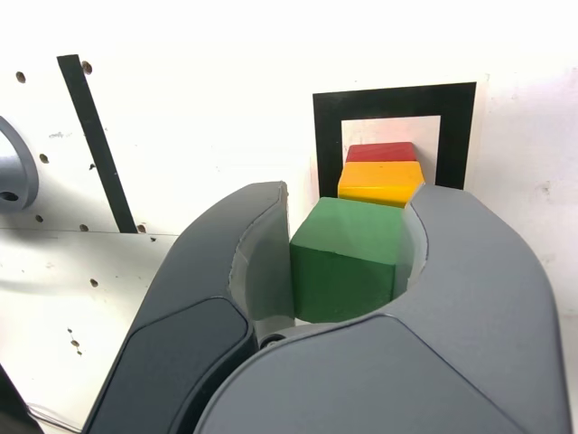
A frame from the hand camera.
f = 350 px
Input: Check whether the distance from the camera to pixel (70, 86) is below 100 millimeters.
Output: no
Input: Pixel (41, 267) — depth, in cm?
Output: 37.4
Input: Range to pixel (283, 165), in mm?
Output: 257
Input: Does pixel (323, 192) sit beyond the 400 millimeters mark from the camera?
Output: no
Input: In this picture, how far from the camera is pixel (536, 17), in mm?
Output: 185
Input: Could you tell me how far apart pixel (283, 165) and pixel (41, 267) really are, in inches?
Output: 11.8
